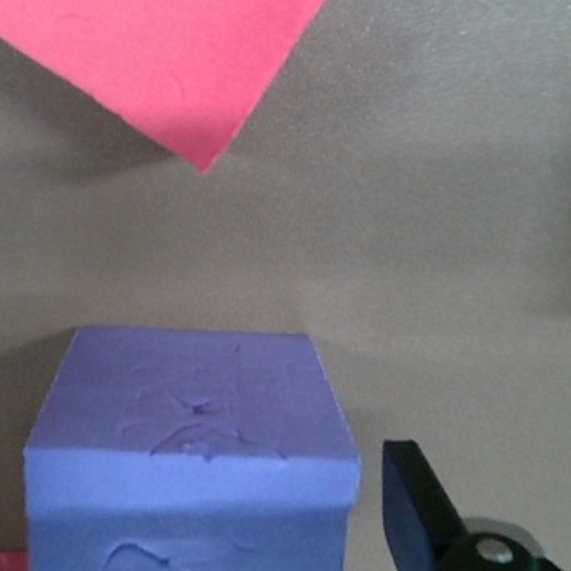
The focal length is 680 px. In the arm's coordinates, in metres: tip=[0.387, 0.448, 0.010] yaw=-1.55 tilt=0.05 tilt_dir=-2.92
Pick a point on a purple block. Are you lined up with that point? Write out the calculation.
Purple block: pixel (185, 484)
Spot straight below the gripper: (186, 455)
Gap right in the picture ≈ 0.001 m
Gap up in the picture ≈ 0.019 m (measured parallel to the ground, though from here the point appears below the landing spot)
Picture right, in the arm's axes = (cos(yaw), sin(yaw)) = (cos(-1.55), sin(-1.55)) = (0.021, -1.000)
Picture up, in the arm's axes = (-sin(yaw), cos(yaw)) = (1.000, 0.021)
Move = gap right * picture right + gap up * picture up = 0.001 * (0.021, -1.000) + 0.019 * (1.000, 0.021) = (0.019, -0.001) m
Goal = tip + move = (0.387, 0.448) + (0.019, -0.001) = (0.406, 0.447) m
Distance to move = sqrt(0.019^2 + (-0.001)^2) = 0.019 m
Lined up (within 0.02 m)? 0.019 < 0.02, so yes
